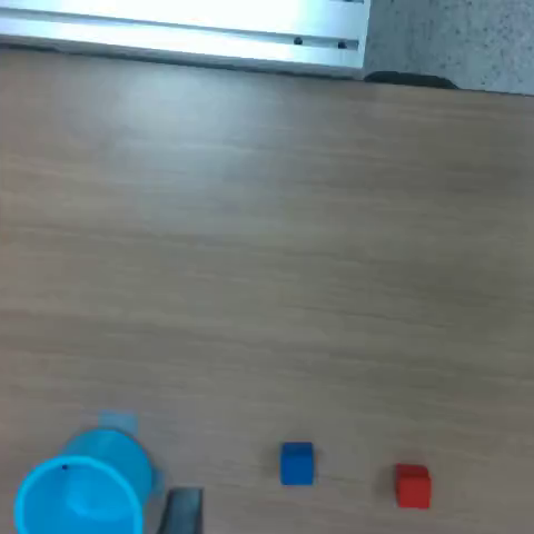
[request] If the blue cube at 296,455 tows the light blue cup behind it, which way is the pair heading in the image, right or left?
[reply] Right
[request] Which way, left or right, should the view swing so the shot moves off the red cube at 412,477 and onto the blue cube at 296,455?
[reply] Left
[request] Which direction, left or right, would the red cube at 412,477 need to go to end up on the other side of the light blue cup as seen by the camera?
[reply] Left
